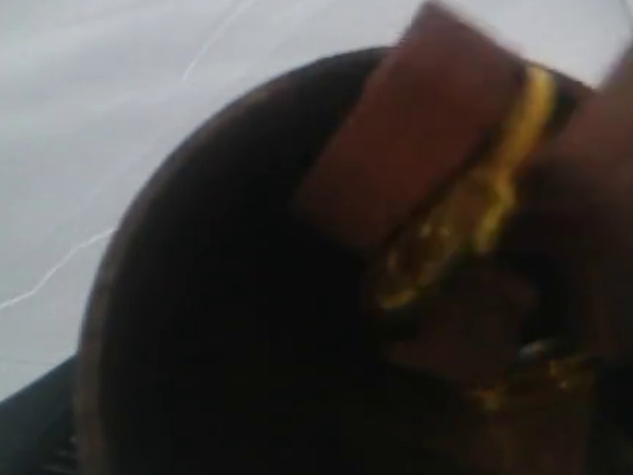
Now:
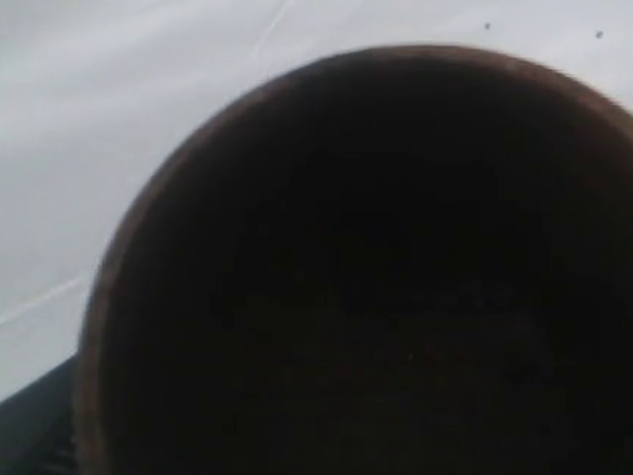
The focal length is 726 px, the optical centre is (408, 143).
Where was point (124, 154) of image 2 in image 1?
[43, 176]
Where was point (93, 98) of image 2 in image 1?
[11, 116]
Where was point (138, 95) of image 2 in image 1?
[60, 114]
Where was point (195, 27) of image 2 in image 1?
[126, 45]
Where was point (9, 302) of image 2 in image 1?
out of view
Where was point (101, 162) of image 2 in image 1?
[17, 183]
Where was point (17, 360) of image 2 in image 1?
out of view
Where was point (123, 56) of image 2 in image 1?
[45, 73]
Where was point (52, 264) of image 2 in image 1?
out of view
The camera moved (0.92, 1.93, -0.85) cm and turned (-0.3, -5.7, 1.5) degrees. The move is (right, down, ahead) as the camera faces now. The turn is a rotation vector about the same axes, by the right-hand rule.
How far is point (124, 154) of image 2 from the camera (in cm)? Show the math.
Match in image 1: (43, 176)
Lens distortion: small
Corrected for the turn = (43, 176) rotated by (0.3, 5.7, -1.5) degrees = (130, 179)
Disparity in y = 179 - 154 = 25 px
Pixels from centre = 179 - 143 = 36 px
Depth = (focal length × move down - pixels from centre × move ahead) / disparity = (726 × 1.93 - 36 × (-0.85)) / 25 = (1401.18 - (-30.6)) / 25 = 1431.78 / 25 = 57.3 cm
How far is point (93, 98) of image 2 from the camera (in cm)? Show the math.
Match in image 1: (11, 116)
Lens distortion: small
Corrected for the turn = (11, 116) rotated by (0.3, 5.7, -1.5) degrees = (100, 123)
Disparity in y = 123 - 98 = 25 px
Pixels from centre = 123 - 143 = -20 px
Depth = (focal length × move down - pixels from centre × move ahead) / disparity = (726 × 1.93 - (-20) × (-0.85)) / 25 = (1401.18 - 17) / 25 = 1384.18 / 25 = 55.4 cm
